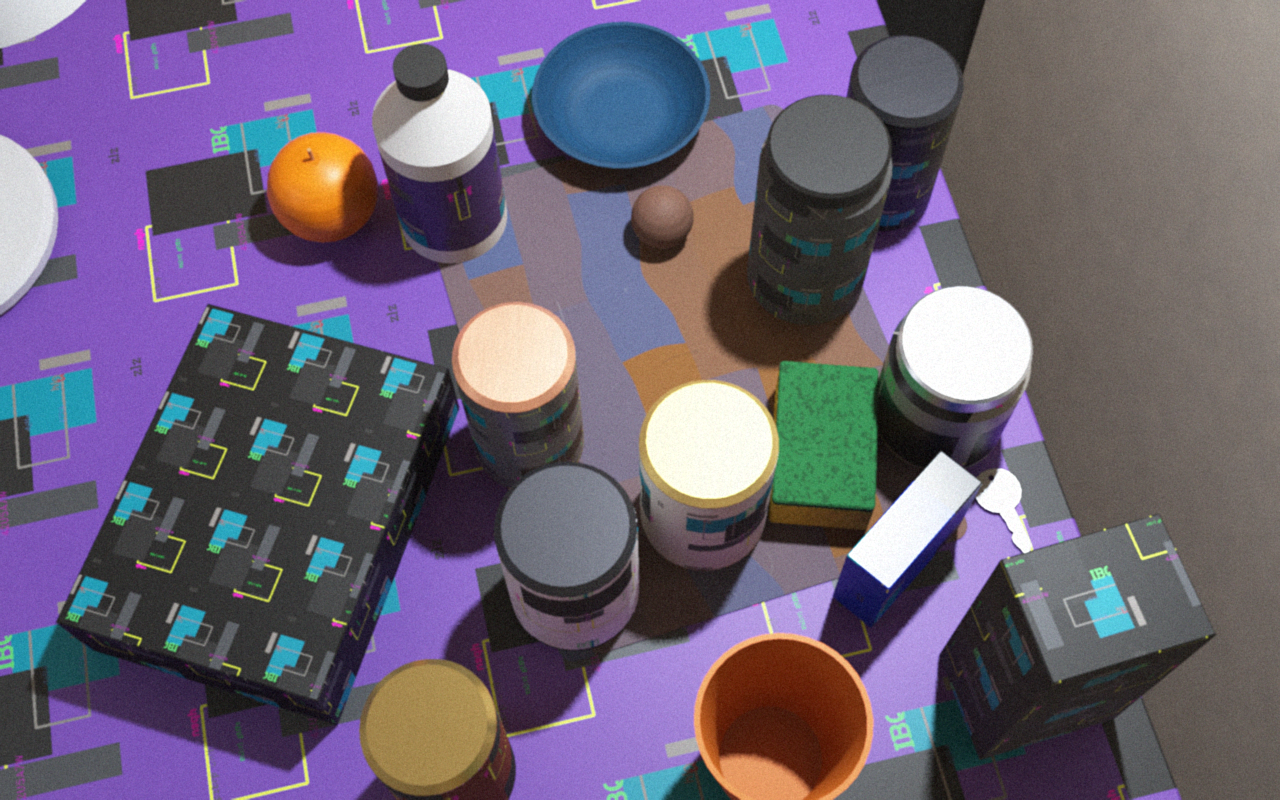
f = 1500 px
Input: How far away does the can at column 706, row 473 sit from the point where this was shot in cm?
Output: 78.3
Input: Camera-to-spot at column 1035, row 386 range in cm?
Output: 176.0
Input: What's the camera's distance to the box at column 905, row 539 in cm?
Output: 80.6
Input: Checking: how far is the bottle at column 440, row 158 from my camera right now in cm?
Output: 86.2
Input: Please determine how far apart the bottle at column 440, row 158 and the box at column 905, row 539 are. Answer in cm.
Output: 33.9
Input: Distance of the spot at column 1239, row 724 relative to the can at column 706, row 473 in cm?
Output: 86.9
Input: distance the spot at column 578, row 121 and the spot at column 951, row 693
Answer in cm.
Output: 44.3
